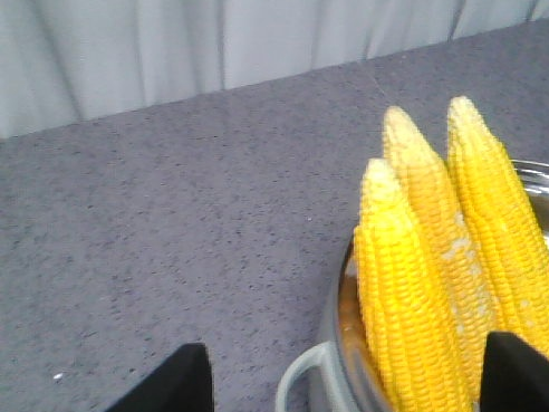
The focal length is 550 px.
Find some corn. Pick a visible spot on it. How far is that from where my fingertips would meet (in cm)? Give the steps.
Where the fingertips would meet: at (346, 374), depth ≈ 12.0 cm
Corn: at (407, 319), depth ≈ 27.9 cm
Forward = object depth - fingertip depth = 27.9 - 12.0 = 15.9 cm
Right of the fingertips ≈ 3.1 cm
Down from the fingertips ≈ 1.2 cm
Distance = √(forward² + right² + down²) = √(15.9² + 3.1² + 1.2²) = 16.2 cm
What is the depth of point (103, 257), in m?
0.453
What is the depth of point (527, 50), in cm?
72.4
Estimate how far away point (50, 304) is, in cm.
42.2
